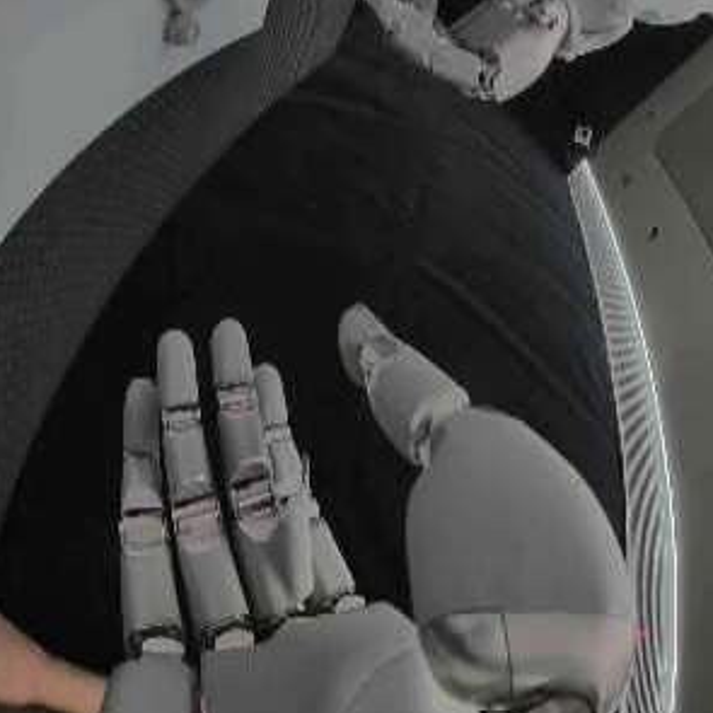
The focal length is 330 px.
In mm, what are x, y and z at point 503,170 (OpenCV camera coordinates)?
(795, -845, 1627)

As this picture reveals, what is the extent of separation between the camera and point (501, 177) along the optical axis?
1583mm

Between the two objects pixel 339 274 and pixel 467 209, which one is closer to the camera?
pixel 339 274

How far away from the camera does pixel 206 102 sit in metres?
0.282

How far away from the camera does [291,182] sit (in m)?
0.934

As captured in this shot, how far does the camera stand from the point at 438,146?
4.527ft

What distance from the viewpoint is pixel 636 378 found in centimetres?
137.0

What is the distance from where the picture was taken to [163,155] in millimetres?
257

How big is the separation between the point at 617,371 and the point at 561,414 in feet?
2.256

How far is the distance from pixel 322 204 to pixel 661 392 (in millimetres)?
1708

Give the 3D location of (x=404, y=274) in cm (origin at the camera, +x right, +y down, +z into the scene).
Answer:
(15.1, -20.9, 102.7)

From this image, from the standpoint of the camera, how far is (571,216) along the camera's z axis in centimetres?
197.7

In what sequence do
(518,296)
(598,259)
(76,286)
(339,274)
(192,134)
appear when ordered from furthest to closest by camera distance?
(598,259), (518,296), (339,274), (192,134), (76,286)

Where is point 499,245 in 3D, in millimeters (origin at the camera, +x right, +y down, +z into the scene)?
(613, -402, 1340)

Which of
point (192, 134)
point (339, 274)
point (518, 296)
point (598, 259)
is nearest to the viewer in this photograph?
point (192, 134)

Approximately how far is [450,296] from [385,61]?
3.685 feet

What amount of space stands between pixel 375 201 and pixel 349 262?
255 millimetres

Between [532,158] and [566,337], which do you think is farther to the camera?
[532,158]

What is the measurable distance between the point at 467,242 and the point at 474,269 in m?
0.100

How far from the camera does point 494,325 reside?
3.774ft

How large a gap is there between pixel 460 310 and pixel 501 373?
0.229 meters

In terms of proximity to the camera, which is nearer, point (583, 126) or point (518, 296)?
point (518, 296)

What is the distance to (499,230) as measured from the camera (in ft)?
4.532
